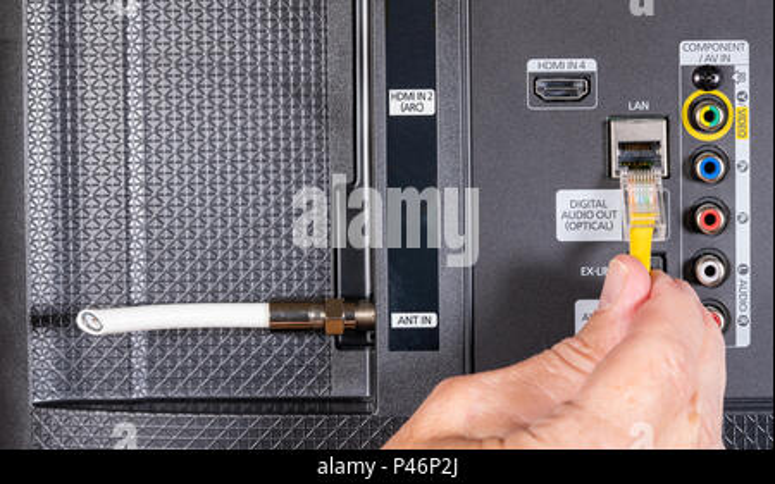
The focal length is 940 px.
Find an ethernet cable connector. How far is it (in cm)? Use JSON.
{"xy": [643, 210], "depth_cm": 24.8}
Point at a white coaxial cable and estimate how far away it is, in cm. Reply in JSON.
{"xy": [231, 317], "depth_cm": 25.6}
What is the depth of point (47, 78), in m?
0.266
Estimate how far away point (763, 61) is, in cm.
26.0
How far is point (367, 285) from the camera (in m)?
0.269
